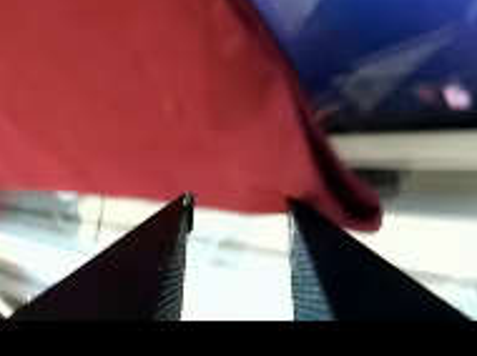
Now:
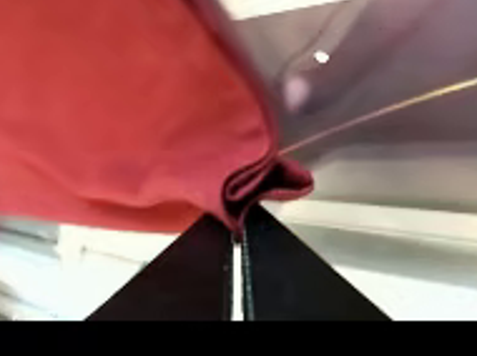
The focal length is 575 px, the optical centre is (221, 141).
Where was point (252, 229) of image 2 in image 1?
on the gripper
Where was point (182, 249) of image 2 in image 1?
on the gripper
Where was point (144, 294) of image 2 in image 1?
on the gripper
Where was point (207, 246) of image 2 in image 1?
on the gripper
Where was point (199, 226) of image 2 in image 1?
on the gripper
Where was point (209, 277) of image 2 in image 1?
on the gripper
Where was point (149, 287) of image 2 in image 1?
on the gripper
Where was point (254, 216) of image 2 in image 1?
on the gripper
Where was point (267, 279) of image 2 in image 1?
on the gripper
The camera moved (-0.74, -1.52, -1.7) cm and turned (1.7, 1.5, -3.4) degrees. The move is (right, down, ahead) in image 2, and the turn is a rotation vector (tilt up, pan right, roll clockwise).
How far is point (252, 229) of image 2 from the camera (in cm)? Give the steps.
Match in image 1: it moves with the camera, so can't triangulate
Depth ~ 13.9 cm
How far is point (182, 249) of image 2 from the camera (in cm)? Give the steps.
Match in image 1: it moves with the camera, so can't triangulate
Depth ~ 12.6 cm
